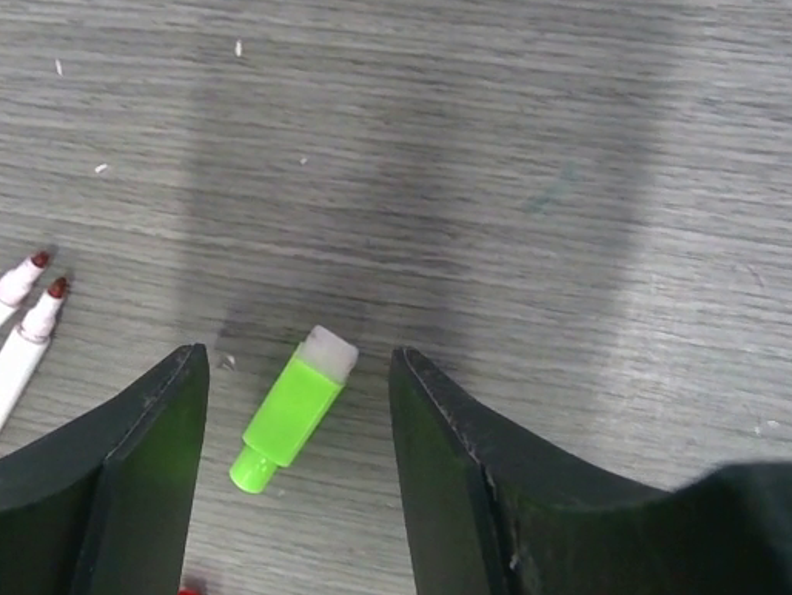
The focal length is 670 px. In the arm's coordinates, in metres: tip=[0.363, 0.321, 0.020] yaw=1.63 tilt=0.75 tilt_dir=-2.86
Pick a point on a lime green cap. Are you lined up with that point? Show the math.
Lime green cap: at (291, 415)
Going straight down, the gripper lands at: (294, 365)
Gap right in the image ≈ 0.001 m
Gap up in the image ≈ -0.010 m
Image right, in the arm's axes = (cos(yaw), sin(yaw)) = (cos(1.63), sin(1.63)) = (-0.059, 0.998)
Image up, in the arm's axes = (-sin(yaw), cos(yaw)) = (-0.998, -0.059)
Move = gap right × image right + gap up × image up = 0.001 × (-0.059, 0.998) + (-0.010) × (-0.998, -0.059) = (0.010, 0.002) m
Target = tip + move = (0.363, 0.321) + (0.010, 0.002) = (0.373, 0.323) m
Length of the move = √(0.010² + 0.002²) = 0.010 m
Lined up (within 0.02 m)? 0.010 < 0.02, so yes
